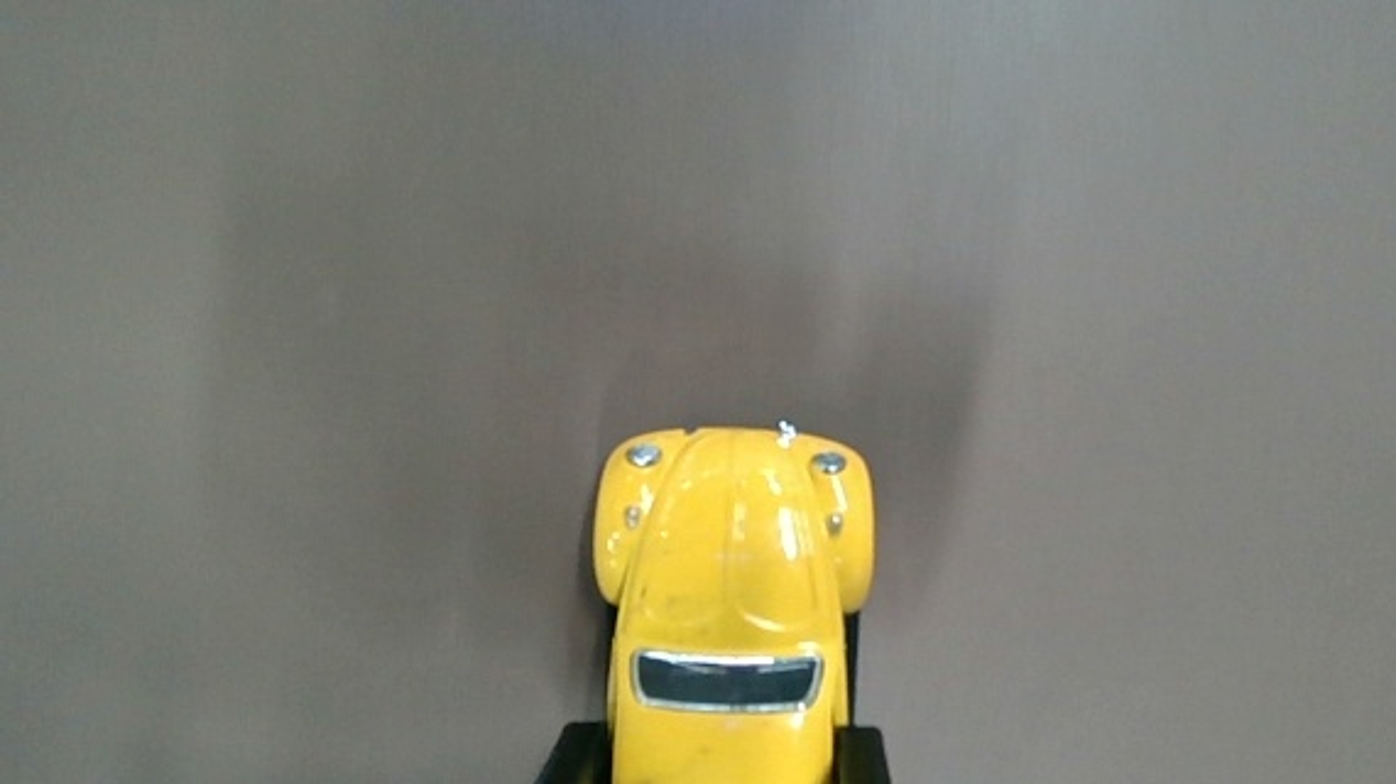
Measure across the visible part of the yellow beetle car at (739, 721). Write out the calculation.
Actual span ~ 3.6 cm
Opposite edges: (611, 721), (846, 721)
Apparent span = 846 - 611 = 235 px
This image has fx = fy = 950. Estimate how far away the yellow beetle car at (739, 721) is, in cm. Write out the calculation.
Depth = focal length * actual span / apparent span = 950 * 3.6 / 235 = 14.6 cm
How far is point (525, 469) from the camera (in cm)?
17.1
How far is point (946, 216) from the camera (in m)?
0.173
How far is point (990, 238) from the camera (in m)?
0.174
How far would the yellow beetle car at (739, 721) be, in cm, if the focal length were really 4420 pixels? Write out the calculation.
Depth = focal length * actual span / apparent span = 4420 * 3.6 / 235 = 67.7 cm
